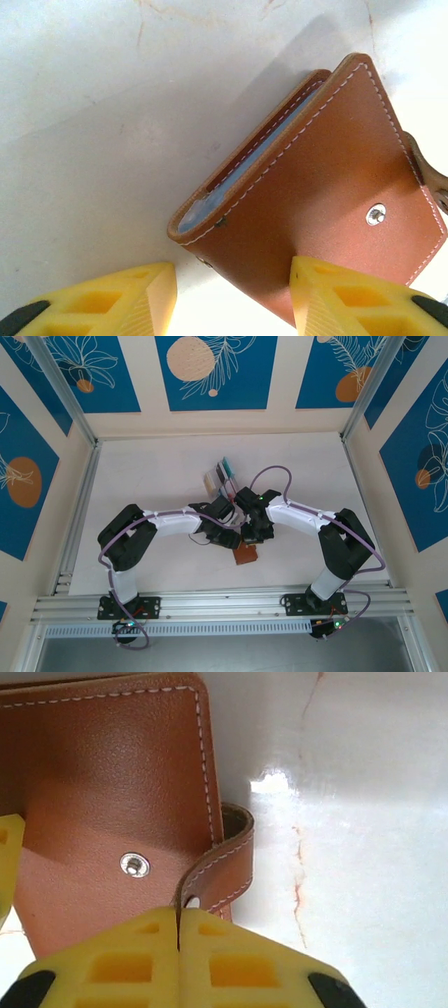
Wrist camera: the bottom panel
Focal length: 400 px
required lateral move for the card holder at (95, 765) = left
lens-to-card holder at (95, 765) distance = 10.0cm
